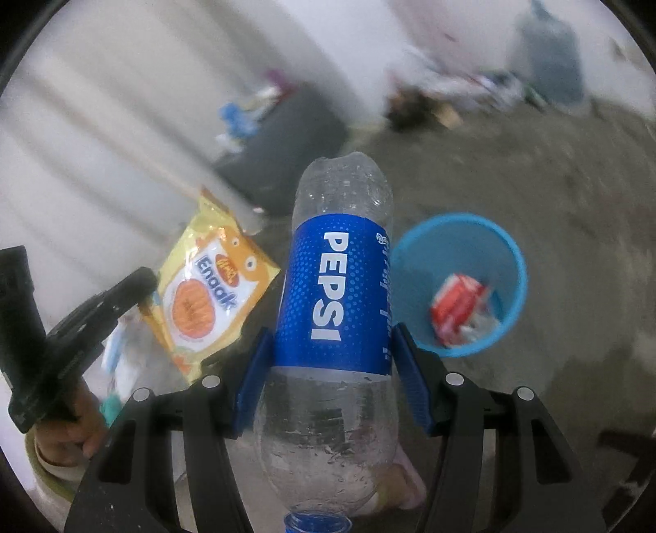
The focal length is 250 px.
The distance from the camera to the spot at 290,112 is 93.3cm.
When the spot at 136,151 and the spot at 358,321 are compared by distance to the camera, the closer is the spot at 358,321.
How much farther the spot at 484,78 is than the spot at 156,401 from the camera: 61.1cm.
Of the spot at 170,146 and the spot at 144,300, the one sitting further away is the spot at 170,146.
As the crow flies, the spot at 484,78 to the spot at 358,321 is 117.0cm.
